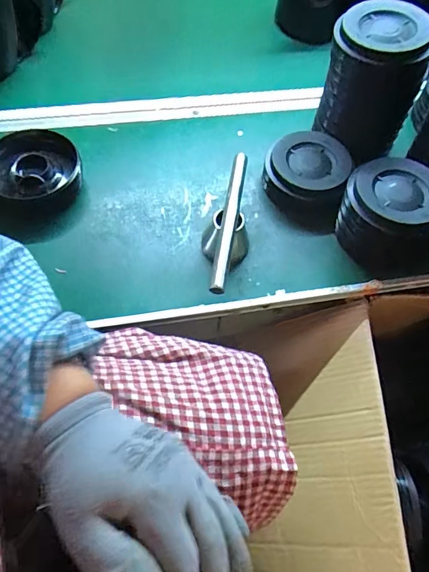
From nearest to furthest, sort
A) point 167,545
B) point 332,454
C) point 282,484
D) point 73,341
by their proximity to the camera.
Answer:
point 167,545, point 73,341, point 282,484, point 332,454

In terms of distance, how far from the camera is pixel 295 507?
21.14 inches

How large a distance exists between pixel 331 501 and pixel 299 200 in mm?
367

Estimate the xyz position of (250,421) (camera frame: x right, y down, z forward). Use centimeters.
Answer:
(3.1, 11.6, 38.2)

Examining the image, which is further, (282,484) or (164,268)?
(164,268)

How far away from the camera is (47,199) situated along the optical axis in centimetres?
56.3

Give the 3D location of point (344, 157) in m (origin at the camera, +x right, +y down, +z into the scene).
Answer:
(0.186, -0.183, 0.619)

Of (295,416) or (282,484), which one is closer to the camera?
(282,484)

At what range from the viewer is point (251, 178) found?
632mm

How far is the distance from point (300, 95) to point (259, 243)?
302mm

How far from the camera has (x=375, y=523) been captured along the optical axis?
0.47 metres

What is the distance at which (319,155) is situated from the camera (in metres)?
0.61

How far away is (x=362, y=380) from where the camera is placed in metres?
0.54

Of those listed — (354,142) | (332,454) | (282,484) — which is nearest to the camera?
(282,484)

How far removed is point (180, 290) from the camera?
0.54 meters

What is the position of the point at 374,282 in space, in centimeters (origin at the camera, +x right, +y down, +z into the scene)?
(20.5, -0.4, 56.1)

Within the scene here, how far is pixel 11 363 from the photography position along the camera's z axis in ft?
0.87

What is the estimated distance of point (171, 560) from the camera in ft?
0.79

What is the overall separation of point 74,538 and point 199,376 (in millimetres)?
188

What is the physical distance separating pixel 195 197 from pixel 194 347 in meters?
0.26

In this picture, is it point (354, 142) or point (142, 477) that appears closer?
point (142, 477)

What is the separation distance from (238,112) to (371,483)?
555mm

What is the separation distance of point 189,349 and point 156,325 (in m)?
0.11
